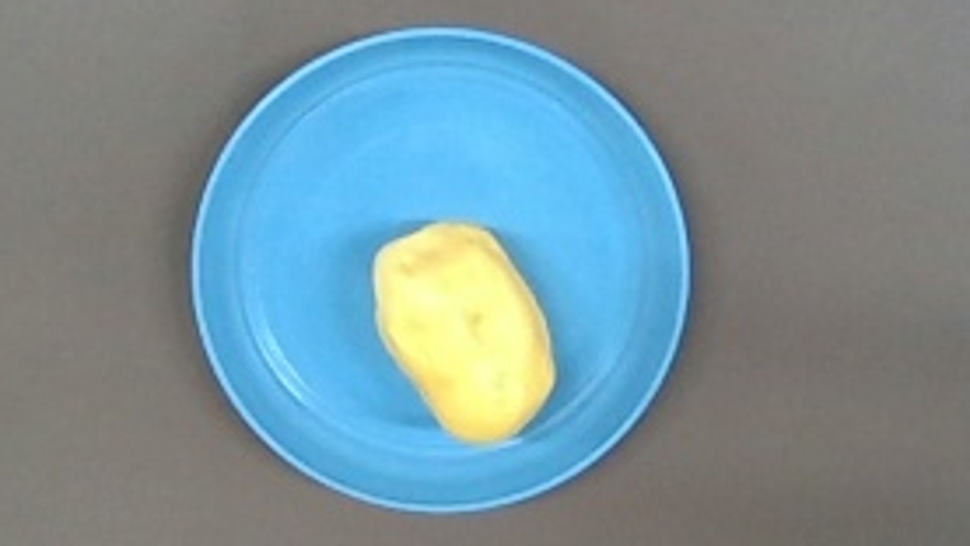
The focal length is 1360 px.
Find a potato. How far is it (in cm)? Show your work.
Position in the image: (467, 334)
Edges: (406, 235), (525, 425)
Span in pixels = √((525 - 406)² + (425 - 235)²) = 224 px
Physical span ≈ 8.7 cm
Depth = focal length × physical span / span in pixels = 1360 × 8.7 / 224 = 52.8 cm
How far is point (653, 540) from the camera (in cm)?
59.0
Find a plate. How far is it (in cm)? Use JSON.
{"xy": [292, 208], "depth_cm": 55.2}
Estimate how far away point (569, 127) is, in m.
0.54
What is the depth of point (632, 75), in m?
0.55
